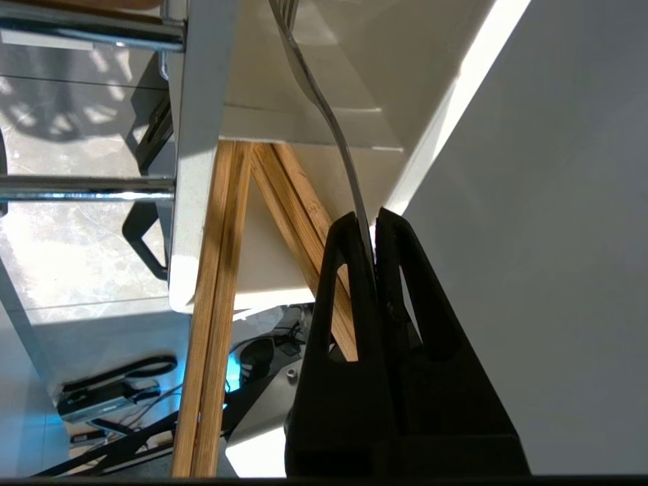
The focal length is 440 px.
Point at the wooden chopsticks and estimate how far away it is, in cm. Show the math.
Location: (219, 269)
Endpoints: (194, 308), (233, 312)
Apparent size = √((233 - 194)² + (312 - 308)²) = 39 px
Physical size ≈ 1.5 cm
Distance from the camera = focal length × physical size / apparent size = 440 × 1.5 / 39 = 16.9 cm
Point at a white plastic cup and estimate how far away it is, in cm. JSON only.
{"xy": [198, 168], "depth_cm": 12.4}
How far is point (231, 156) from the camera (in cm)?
19.0
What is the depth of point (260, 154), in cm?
20.9
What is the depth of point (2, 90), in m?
0.675
